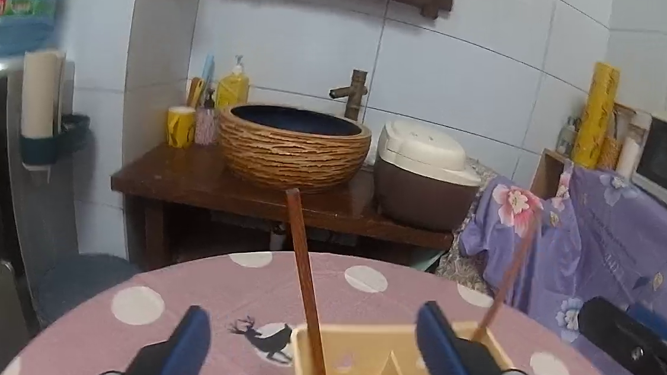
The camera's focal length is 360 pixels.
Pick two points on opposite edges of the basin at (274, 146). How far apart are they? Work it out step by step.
Actual size: about 33.9 cm
Opposite edges: (219, 138), (364, 157)
Size in pixels = sqrt((364 - 219)^2 + (157 - 138)^2) = 146 px
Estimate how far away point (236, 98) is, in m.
1.052
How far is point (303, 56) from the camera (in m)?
1.063
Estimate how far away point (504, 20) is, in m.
0.972
